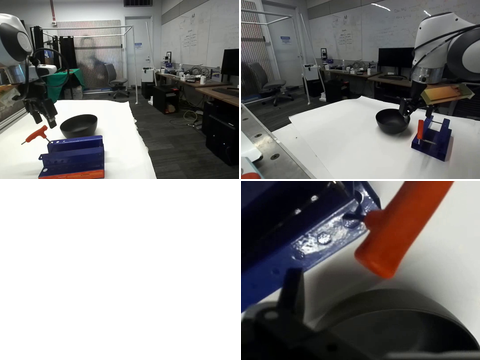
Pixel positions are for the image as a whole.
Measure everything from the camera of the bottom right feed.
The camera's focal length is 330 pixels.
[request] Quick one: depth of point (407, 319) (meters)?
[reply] 0.314
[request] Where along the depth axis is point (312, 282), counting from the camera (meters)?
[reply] 0.293
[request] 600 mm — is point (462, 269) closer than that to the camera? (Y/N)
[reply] Y.
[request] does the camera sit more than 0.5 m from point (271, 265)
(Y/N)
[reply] N.
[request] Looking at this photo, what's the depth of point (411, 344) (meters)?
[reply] 0.332
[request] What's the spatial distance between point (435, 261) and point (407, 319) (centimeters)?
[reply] 6.5
